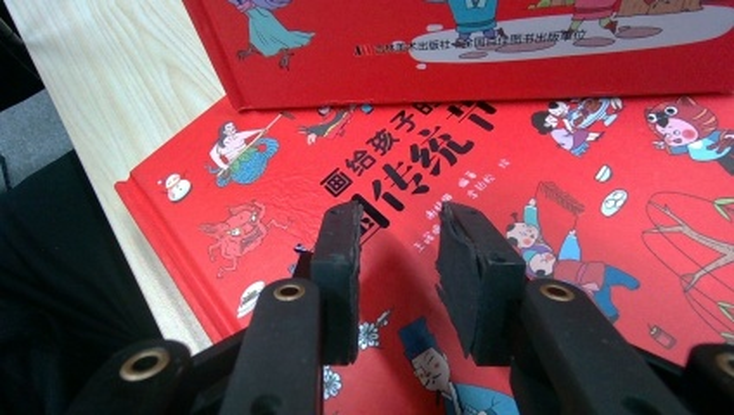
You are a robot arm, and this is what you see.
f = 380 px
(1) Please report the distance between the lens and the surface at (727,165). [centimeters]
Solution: It's about 10.7 centimeters away.
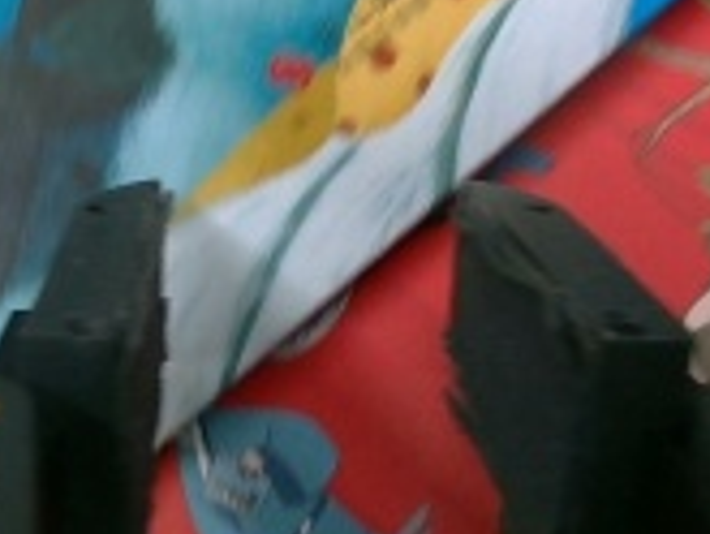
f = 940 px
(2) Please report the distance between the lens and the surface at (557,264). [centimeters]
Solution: It's about 7.9 centimeters away.
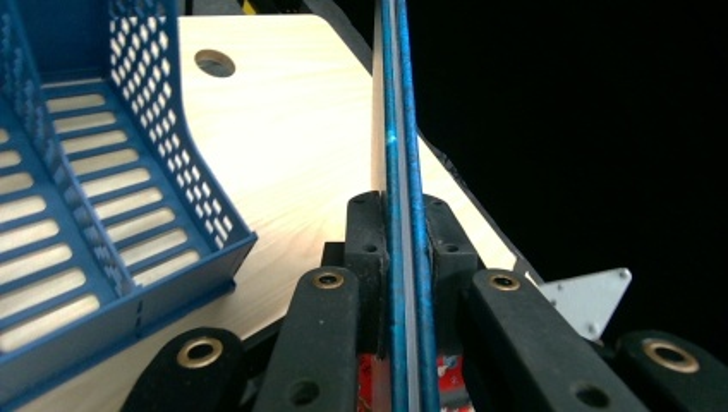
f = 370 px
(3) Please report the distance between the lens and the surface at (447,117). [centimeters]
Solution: It's about 115.5 centimeters away.
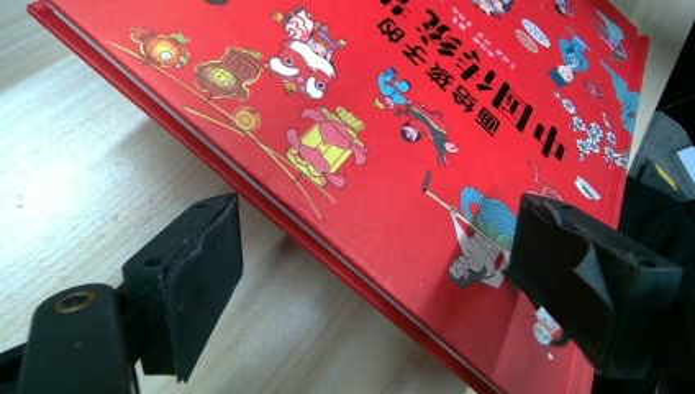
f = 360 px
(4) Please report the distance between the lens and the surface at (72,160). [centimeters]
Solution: It's about 10.7 centimeters away.
